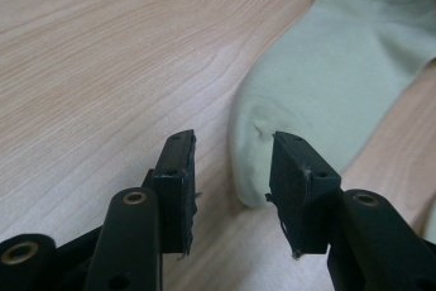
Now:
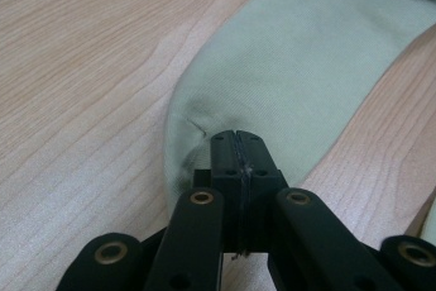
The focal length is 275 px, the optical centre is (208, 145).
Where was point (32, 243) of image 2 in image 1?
hidden
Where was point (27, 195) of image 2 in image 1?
[114, 165]
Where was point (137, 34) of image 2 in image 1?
[200, 44]
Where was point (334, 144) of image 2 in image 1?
[359, 146]
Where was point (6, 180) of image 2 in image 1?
[97, 152]
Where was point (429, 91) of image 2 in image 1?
[435, 110]
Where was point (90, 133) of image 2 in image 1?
[164, 120]
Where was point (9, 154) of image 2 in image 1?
[98, 132]
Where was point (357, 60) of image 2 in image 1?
[378, 80]
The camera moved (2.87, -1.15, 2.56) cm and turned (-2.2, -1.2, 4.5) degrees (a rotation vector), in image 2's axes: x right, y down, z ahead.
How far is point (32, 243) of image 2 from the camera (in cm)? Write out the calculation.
Same point in image 1: hidden, so can't triangulate
Estimated depth ~ 9.9 cm
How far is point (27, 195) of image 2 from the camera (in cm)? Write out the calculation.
Same point in image 1: (114, 165)
Lens distortion: small
Without the rotation = (114, 165) rotated by (2.2, 1.2, -4.5) degrees = (122, 161)
Parallax in x = 122 - 27 = 95 px
Pixels from centre = 122 - 208 = -86 px
Depth = (focal length * move right - pixels from centre * move ahead) / parallax = (275 * 2.87 - (-86) * 2.56) / 95 = (789.25 - (-220.16)) / 95 = 1009.41 / 95 = 10.6 cm
